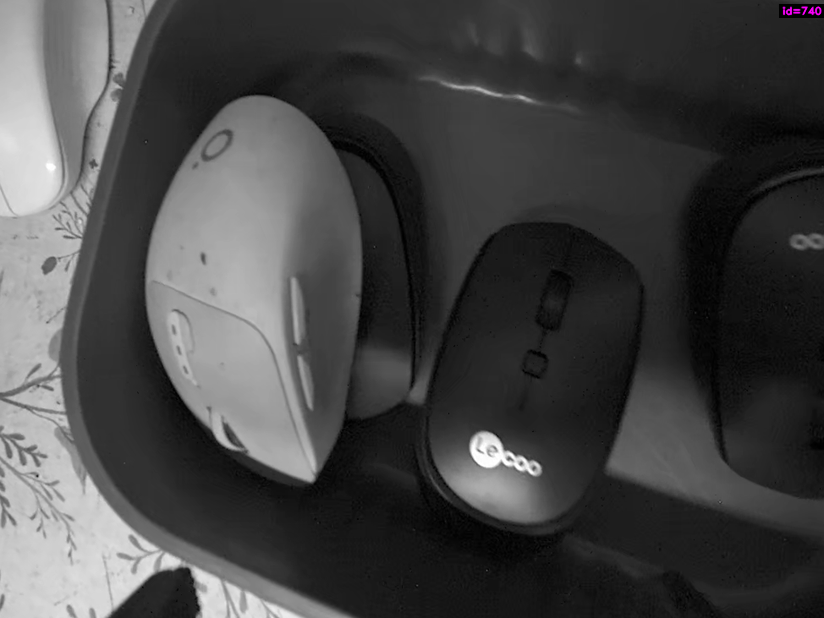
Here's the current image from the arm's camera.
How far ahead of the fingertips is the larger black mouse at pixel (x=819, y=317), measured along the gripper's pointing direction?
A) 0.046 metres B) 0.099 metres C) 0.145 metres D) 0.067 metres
D)
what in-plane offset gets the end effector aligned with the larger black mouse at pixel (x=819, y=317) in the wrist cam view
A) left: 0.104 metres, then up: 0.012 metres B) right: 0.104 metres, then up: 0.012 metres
B)
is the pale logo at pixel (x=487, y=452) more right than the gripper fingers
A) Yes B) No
A)
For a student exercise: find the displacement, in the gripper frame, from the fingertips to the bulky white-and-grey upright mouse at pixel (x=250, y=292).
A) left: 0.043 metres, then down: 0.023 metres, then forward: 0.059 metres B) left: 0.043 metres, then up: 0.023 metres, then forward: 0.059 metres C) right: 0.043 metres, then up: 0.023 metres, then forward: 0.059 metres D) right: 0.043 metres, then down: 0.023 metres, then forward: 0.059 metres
B)
